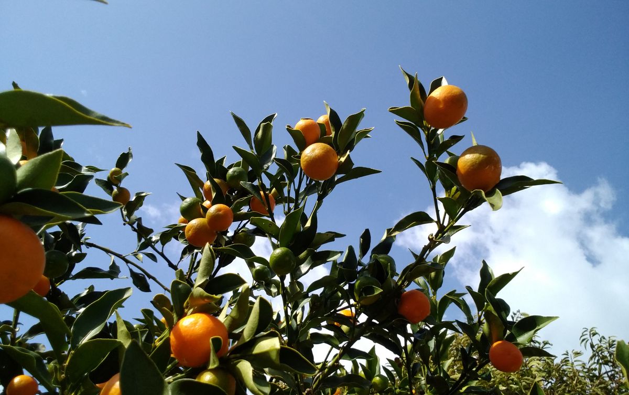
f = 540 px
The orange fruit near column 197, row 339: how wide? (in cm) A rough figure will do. 4 cm
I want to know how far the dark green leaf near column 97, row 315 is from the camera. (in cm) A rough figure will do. 40 cm
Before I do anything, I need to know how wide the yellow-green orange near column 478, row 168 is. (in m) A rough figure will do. 0.04 m
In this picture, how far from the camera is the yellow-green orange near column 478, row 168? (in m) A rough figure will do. 0.46 m
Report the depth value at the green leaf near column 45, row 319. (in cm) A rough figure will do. 35 cm
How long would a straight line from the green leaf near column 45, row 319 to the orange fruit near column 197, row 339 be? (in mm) 104 mm
